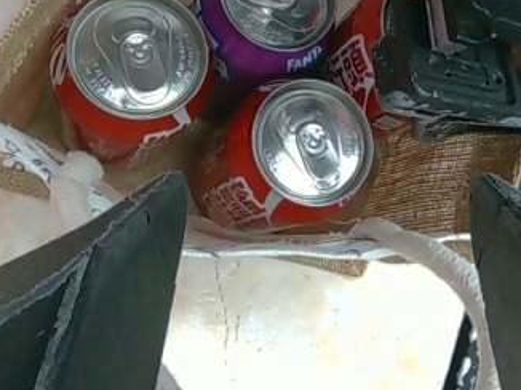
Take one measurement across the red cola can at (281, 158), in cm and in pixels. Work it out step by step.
True size ≈ 6.0 cm
Opposite edges: (231, 117), (341, 208)
Size in the image = √((341 - 231)² + (208 - 117)²) = 143 px
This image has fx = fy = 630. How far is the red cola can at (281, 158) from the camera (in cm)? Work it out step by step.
Depth = focal length · true size / size in the image = 630 · 6.0 / 143 = 26.4 cm
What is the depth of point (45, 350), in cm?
7.6
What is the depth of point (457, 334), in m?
0.39
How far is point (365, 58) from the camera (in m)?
0.27
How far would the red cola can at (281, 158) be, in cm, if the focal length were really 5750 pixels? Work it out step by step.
Depth = focal length · true size / size in the image = 5750 · 6.0 / 143 = 241.3 cm
